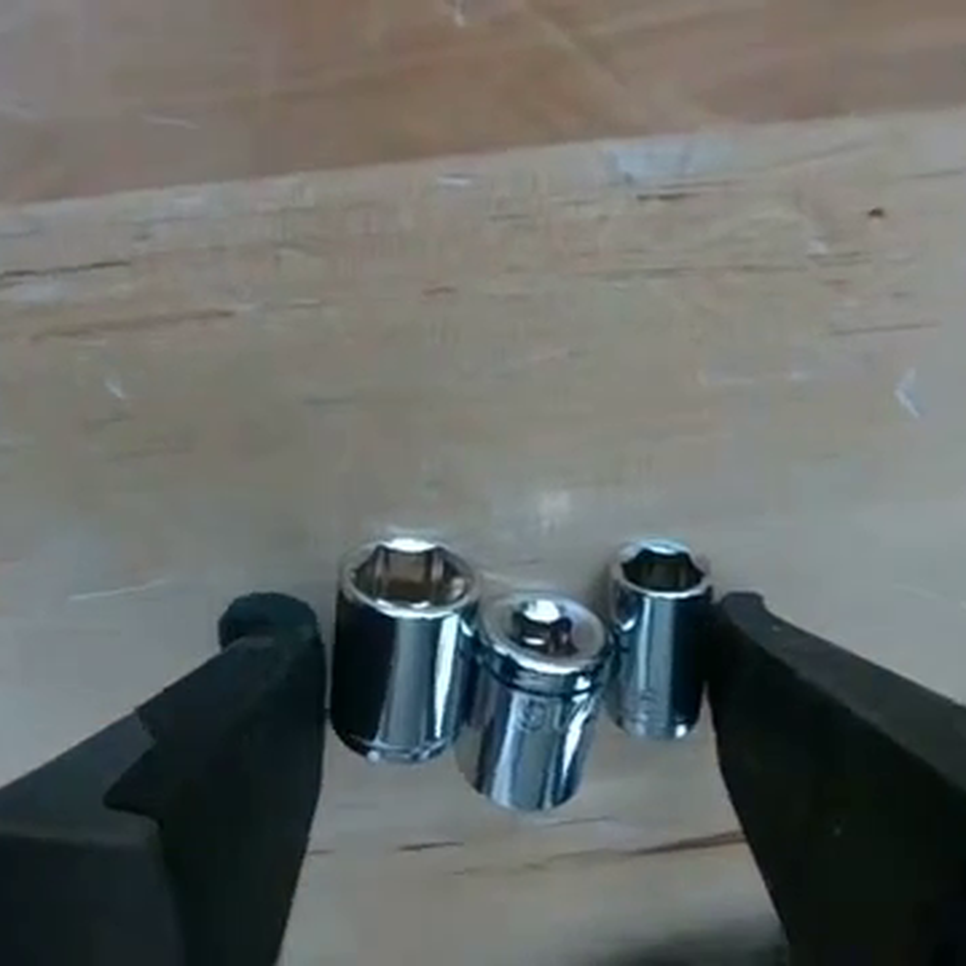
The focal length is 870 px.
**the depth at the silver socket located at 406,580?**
approx. 3.8 inches

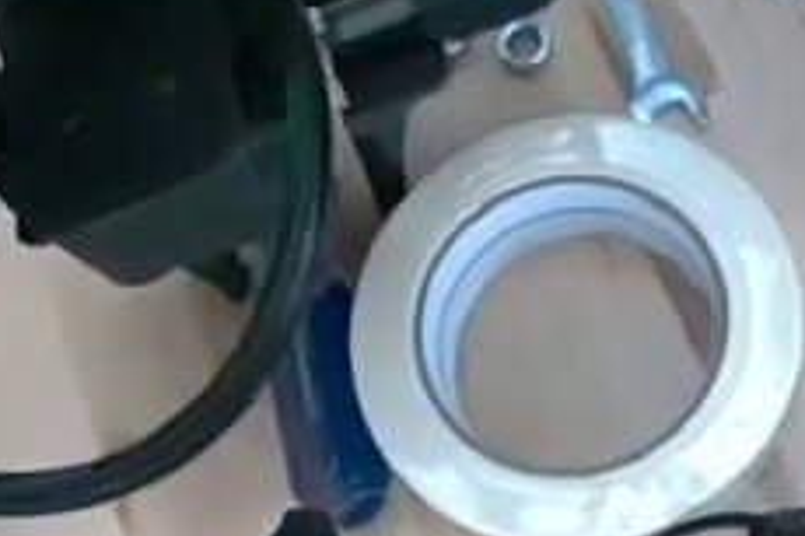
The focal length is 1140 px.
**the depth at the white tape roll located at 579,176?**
approx. 11.9 inches

